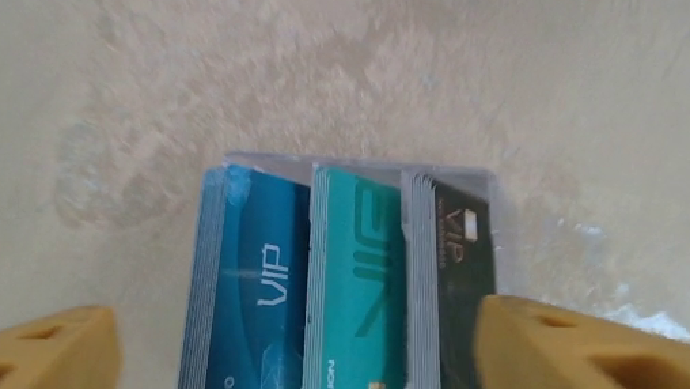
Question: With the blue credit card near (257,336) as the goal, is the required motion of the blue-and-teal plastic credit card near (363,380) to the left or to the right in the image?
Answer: left

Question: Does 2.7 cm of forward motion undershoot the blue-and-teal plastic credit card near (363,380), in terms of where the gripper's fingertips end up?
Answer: yes

